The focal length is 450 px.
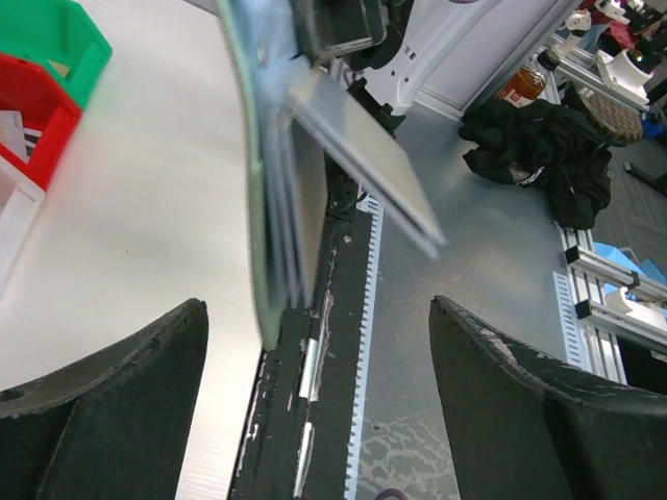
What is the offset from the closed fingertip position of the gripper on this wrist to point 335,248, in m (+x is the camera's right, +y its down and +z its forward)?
(0.007, -0.021, 0.460)

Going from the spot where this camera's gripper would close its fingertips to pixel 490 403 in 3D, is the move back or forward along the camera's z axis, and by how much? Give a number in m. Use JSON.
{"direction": "back", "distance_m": 0.054}

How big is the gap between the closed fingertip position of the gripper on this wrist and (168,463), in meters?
0.063

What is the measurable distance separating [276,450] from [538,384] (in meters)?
0.423

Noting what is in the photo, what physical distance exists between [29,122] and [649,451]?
2.037 feet

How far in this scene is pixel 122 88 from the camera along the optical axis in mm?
593

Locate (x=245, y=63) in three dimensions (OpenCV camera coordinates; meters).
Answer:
(-0.018, -0.039, 0.093)

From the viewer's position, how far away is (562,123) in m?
0.860

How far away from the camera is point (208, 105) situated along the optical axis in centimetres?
64.3

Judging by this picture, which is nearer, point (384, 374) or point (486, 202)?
point (384, 374)

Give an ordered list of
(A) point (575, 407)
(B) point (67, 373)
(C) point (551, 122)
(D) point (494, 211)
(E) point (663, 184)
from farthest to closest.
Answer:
(E) point (663, 184) → (C) point (551, 122) → (D) point (494, 211) → (B) point (67, 373) → (A) point (575, 407)

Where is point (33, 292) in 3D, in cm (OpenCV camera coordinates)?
(-29.2, 4.1, 42.8)

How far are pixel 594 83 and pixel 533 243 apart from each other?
0.762 m

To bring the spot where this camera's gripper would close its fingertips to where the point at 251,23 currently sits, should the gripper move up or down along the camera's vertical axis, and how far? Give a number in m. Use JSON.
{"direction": "up", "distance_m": 0.066}

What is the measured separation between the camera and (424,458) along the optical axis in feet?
1.683

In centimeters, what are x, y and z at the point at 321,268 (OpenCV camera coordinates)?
(-1.6, 2.4, 58.4)

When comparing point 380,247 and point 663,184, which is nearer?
point 380,247

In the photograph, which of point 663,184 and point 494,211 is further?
point 663,184

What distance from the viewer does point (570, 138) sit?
0.852 meters

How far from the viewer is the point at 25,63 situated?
453mm

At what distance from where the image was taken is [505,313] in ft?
2.260

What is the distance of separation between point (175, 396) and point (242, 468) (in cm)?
36.4

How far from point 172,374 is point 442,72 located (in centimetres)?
87.6

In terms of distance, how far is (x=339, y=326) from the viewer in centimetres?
55.2

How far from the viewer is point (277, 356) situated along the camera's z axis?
50.1 cm

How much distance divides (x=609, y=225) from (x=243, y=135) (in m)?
2.708

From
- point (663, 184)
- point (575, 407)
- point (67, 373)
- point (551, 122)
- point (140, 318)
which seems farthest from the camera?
point (663, 184)
